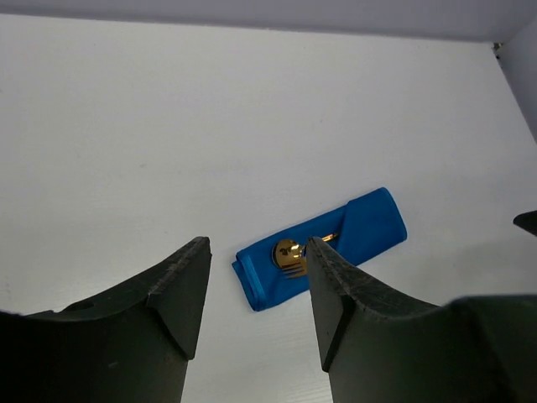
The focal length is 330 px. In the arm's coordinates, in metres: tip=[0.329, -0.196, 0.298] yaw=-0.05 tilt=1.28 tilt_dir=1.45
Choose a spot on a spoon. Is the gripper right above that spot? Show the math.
Spoon: pixel (288, 252)
Spot straight below the gripper: (216, 303)
Gap right in the picture ~ 0.088 m
Gap up in the picture ~ 0.064 m
Picture right, in the arm's axes = (cos(yaw), sin(yaw)) = (cos(-0.05), sin(-0.05)) = (0.999, -0.050)
Picture up, in the arm's axes = (-sin(yaw), cos(yaw)) = (0.050, 0.999)
Move = gap right * picture right + gap up * picture up = 0.088 * (0.999, -0.050) + 0.064 * (0.050, 0.999) = (0.091, 0.060) m
Target = tip + move = (0.329, -0.196) + (0.091, 0.060) = (0.420, -0.136) m
Distance to move = sqrt(0.091**2 + 0.060**2) = 0.109 m
Lined up (within 0.02 m)? 0.109 >= 0.02, so no
